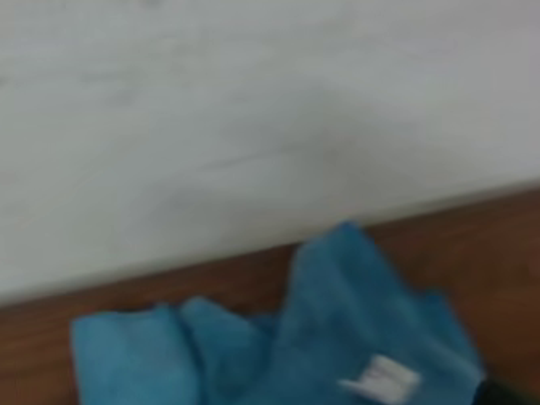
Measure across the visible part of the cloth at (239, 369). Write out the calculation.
Actual size: about 20.0 cm
Edge pixels: (78, 372), (481, 367)
Apparent size = sqrt((481 - 78)^2 + (372 - 367)^2) = 403 px
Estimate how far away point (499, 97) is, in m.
0.304
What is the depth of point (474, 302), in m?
0.301
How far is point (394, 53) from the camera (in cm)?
27.2
